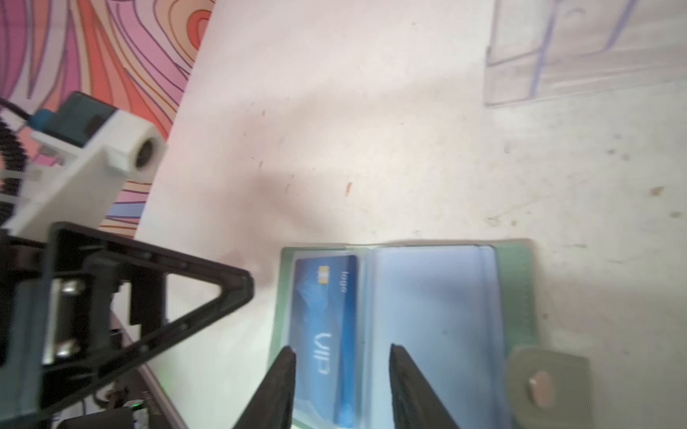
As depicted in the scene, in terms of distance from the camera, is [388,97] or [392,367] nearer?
[392,367]

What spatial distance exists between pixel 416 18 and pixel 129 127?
20.8cm

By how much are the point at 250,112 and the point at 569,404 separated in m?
0.341

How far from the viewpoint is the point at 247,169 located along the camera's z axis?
28.3 cm

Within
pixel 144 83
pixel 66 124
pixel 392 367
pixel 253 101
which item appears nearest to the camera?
pixel 392 367

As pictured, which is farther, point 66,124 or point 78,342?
point 66,124

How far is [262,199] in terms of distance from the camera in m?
0.252

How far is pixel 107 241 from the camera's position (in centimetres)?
11.7

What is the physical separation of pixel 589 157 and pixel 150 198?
0.561m

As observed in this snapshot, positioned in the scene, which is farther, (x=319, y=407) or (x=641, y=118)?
(x=319, y=407)

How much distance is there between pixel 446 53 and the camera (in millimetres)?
171

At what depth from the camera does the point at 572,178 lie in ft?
0.383

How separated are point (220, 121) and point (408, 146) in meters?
0.296

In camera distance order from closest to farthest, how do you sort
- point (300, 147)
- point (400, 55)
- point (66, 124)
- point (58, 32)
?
point (66, 124) → point (400, 55) → point (300, 147) → point (58, 32)

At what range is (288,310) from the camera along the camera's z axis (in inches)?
7.67

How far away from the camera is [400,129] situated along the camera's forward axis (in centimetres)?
17.7

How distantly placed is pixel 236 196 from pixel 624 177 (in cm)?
28.7

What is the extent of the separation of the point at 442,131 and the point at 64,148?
215mm

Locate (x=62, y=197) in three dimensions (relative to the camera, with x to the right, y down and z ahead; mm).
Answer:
(-148, -8, 134)

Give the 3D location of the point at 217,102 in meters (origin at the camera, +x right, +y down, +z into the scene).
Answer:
(-0.186, -0.155, 0.381)

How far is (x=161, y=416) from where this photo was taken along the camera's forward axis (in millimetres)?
250

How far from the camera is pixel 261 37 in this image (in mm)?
349

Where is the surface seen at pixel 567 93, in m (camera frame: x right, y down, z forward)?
(0.107, -0.054, 0.126)
